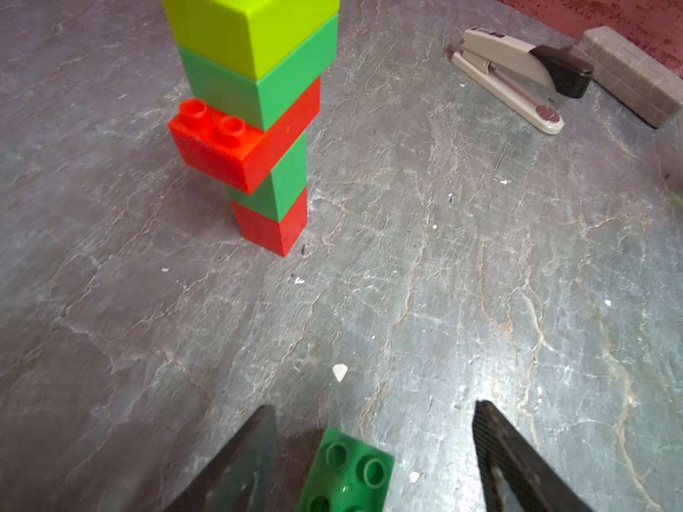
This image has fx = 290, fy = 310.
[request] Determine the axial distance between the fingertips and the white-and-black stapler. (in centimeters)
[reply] Approx. 30.3 cm
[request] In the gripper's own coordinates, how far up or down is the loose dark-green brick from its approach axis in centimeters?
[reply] Down: 3.8 cm
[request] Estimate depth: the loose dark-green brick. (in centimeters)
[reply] Approx. 11.7 cm
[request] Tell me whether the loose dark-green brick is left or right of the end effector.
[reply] Left
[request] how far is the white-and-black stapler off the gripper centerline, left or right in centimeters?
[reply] Right: 16.3 cm
